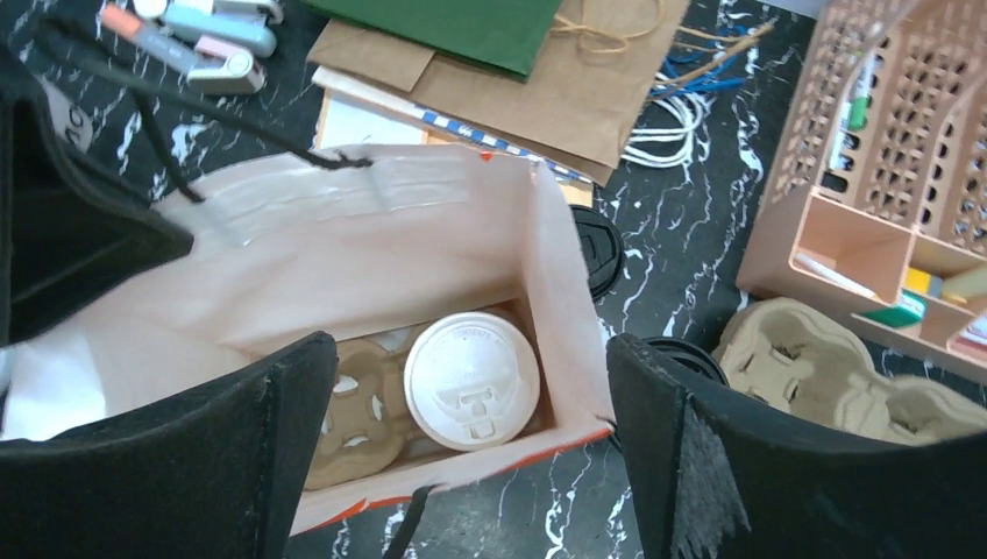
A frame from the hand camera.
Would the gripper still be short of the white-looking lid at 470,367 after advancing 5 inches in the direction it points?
No
